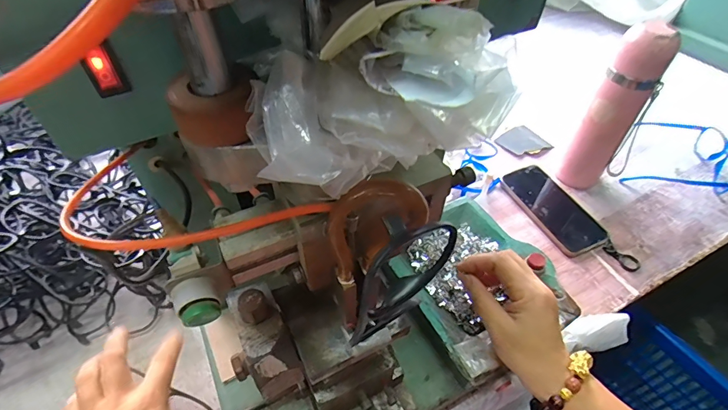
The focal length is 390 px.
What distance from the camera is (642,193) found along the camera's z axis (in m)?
0.626

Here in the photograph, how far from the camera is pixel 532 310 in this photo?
0.343 metres

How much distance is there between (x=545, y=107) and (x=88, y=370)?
774 mm

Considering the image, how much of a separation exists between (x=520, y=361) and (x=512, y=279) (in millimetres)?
70

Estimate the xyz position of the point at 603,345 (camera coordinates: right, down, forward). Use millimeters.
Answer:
(291, 171, 479)

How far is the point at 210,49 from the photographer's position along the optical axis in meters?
0.134

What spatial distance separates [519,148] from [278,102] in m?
0.634

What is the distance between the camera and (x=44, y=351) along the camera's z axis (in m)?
0.449

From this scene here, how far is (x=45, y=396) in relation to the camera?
16.05 inches

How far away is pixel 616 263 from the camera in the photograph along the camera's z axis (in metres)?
0.533

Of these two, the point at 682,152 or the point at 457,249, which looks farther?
the point at 682,152

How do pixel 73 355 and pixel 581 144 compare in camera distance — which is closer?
pixel 73 355

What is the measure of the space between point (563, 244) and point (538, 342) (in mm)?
260

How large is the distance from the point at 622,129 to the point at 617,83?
85mm

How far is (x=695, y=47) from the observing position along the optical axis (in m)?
0.954

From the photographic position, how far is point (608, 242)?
1.800 feet

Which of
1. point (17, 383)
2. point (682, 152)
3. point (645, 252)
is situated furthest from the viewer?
point (682, 152)

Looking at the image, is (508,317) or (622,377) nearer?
(508,317)

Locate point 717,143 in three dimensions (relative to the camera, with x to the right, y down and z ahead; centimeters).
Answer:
(60.0, -10.4, 66.7)

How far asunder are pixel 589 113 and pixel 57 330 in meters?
0.728

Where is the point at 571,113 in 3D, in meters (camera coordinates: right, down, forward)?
(0.323, -0.142, 0.612)

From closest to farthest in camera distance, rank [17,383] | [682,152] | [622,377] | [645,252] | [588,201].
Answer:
[17,383]
[645,252]
[588,201]
[682,152]
[622,377]

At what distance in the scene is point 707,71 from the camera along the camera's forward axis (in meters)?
0.950
